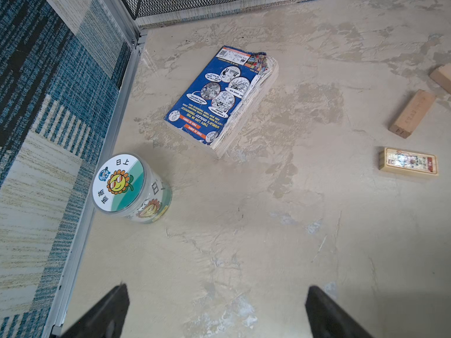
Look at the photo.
> If the gripper closed right now aiming at the round labelled jar, on which side of the gripper, from the camera's view, would the round labelled jar be left behind, right or left?
Options: right | left
left
> In a selfie-style mirrored version of this photo, is the round labelled jar on the right side?
Options: no | yes
yes
